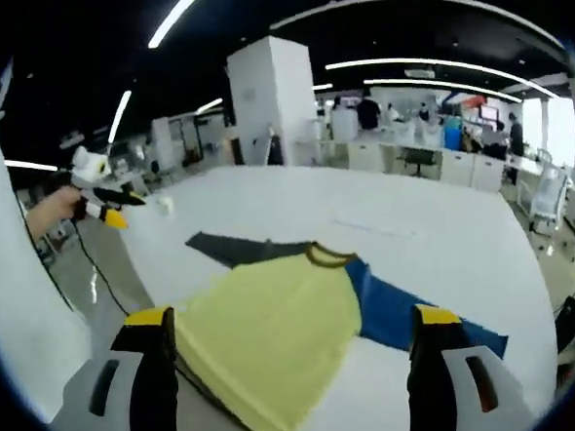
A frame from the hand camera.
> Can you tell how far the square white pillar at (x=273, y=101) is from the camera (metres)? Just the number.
2.78
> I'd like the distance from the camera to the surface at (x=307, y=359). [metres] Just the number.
0.28
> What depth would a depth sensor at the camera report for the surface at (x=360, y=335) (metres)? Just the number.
0.30
